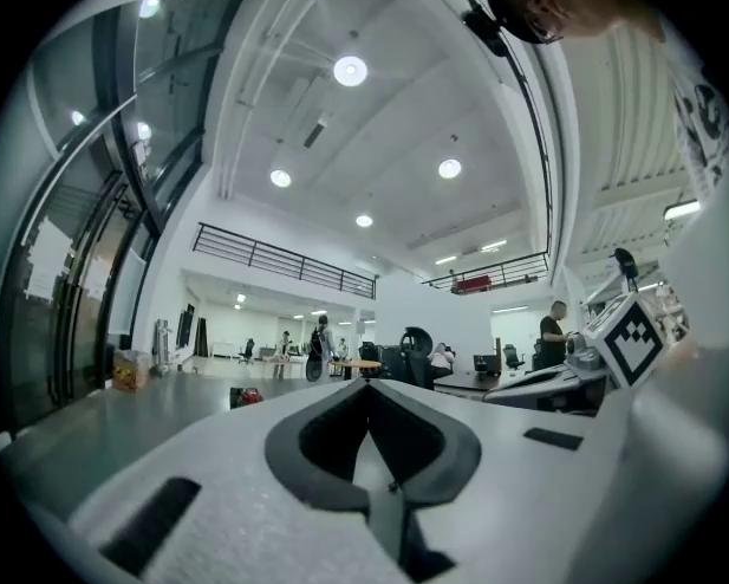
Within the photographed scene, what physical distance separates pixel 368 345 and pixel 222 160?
5918 mm

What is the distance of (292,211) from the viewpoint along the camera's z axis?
5.594 m

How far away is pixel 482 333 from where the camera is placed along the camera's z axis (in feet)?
13.048

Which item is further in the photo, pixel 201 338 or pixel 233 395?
pixel 201 338

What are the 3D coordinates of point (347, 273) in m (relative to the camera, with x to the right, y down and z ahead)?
(-0.632, -0.702, 6.756)

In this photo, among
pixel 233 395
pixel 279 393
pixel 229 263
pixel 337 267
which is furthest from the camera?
pixel 337 267

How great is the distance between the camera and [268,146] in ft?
12.169

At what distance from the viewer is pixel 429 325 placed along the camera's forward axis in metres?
4.958

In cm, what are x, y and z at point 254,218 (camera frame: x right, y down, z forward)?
(-337.4, -227.7, 475.9)

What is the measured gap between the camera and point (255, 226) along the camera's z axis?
4739mm

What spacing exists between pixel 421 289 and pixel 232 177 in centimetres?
636.7

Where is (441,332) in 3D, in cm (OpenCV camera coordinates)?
(213.9, 113.8, 467.6)

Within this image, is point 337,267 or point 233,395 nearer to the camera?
point 233,395

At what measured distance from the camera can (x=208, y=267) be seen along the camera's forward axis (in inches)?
140.82

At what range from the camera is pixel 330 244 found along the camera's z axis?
21.539 feet

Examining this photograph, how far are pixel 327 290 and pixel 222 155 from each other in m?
4.869

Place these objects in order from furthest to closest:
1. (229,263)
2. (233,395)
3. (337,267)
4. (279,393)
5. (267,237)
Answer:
(337,267), (267,237), (229,263), (279,393), (233,395)

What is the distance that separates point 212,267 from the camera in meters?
3.634

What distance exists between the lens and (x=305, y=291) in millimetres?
5290

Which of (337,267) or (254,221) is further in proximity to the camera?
(337,267)

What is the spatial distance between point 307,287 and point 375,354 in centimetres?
285.7

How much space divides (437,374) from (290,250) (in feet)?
17.731

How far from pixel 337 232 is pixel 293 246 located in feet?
6.210
